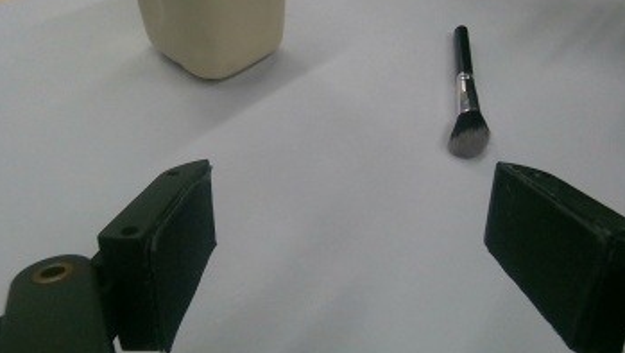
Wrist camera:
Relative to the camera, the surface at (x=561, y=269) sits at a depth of 0.075 m.
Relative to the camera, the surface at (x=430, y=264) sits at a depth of 0.202 m.
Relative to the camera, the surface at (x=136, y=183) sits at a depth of 0.215 m.
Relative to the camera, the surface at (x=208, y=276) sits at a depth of 0.185 m.
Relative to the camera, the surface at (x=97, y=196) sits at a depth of 0.207 m.
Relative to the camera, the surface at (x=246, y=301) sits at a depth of 0.179 m.
